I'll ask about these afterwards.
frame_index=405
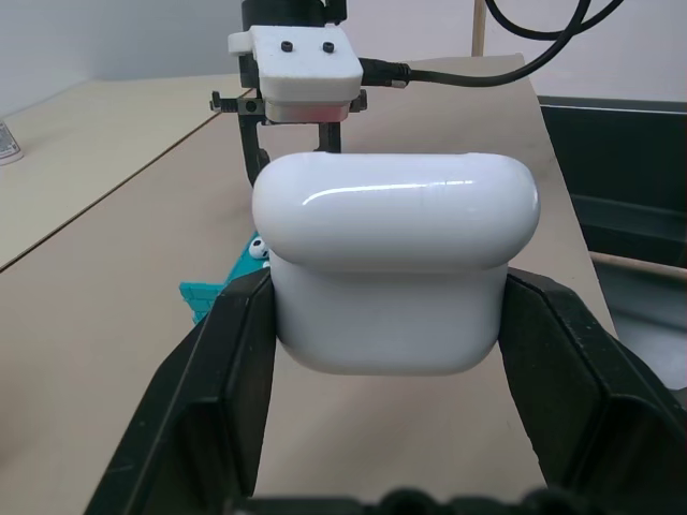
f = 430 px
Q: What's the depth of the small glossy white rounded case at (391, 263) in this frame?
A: Around 7.5 cm.
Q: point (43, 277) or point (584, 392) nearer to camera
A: Point (584, 392).
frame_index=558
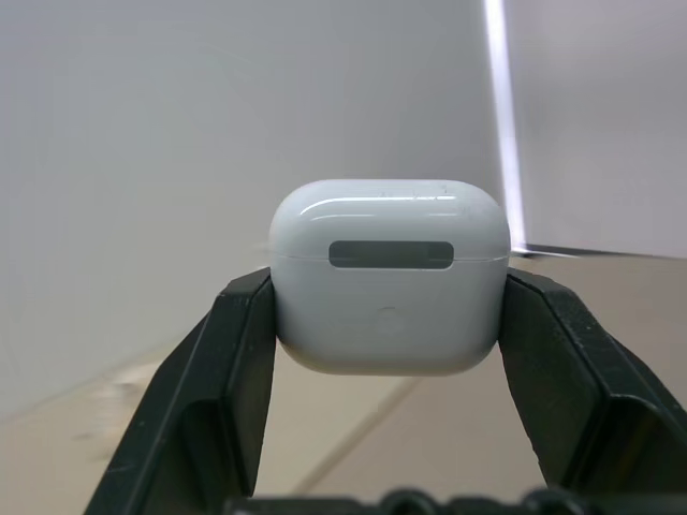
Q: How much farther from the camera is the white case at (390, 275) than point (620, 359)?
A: Around 2.2 cm.
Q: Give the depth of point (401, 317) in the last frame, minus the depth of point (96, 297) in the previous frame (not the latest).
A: -16.5 cm.
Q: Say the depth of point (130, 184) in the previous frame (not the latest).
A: Around 37.7 cm.
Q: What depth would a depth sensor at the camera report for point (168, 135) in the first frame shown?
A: Around 47.5 cm.
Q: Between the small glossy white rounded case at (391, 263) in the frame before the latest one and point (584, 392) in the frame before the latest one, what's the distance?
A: Around 3.6 cm.
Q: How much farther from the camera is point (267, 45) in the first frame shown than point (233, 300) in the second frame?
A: 10.6 cm.
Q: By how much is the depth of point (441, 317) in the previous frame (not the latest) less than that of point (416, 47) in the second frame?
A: 73.4 cm.
